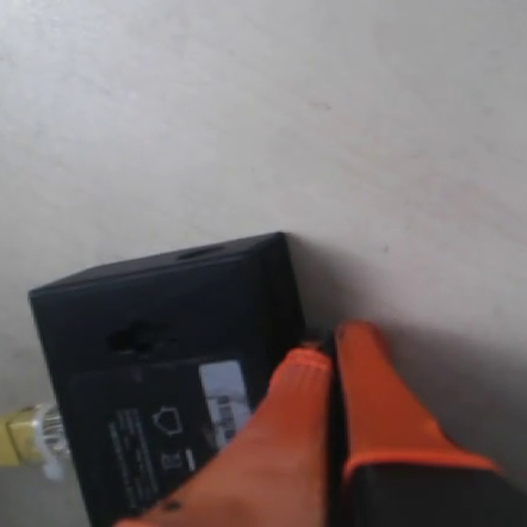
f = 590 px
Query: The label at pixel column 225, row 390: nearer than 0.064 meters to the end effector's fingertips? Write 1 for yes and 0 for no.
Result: 1
